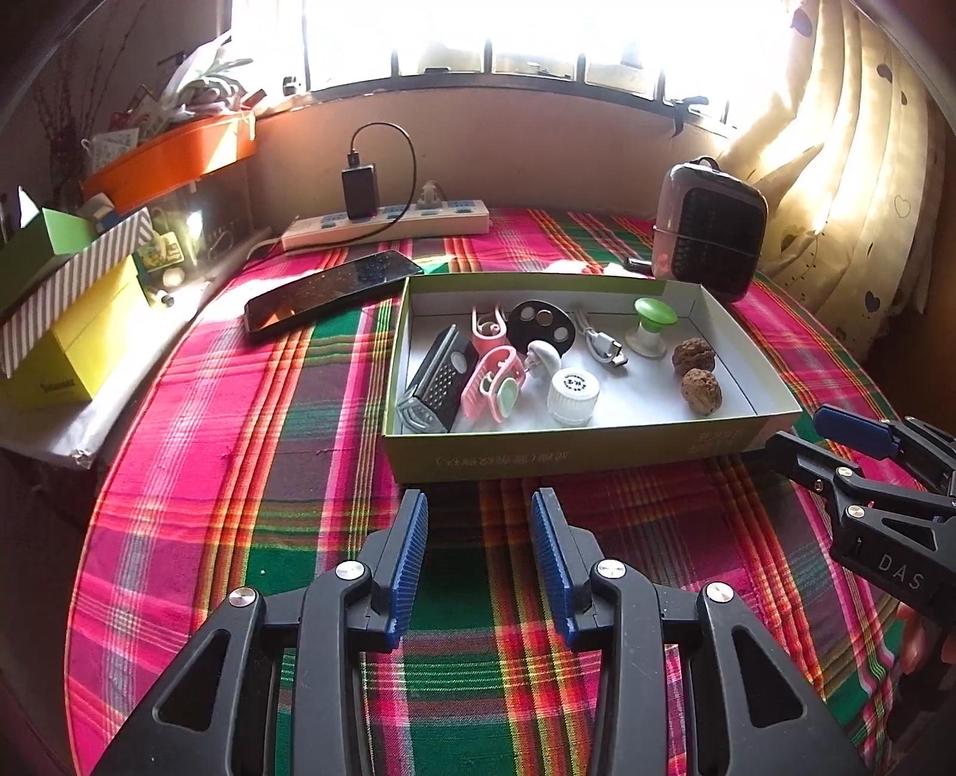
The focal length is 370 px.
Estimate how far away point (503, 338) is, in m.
0.224
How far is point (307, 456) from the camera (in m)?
0.180
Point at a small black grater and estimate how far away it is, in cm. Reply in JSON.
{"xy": [438, 383], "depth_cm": 18.0}
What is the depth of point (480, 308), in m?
0.245
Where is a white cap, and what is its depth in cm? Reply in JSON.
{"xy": [572, 394], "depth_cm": 18.5}
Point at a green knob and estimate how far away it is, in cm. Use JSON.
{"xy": [653, 325], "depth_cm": 22.9}
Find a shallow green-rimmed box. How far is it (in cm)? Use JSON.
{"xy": [567, 456], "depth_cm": 16.1}
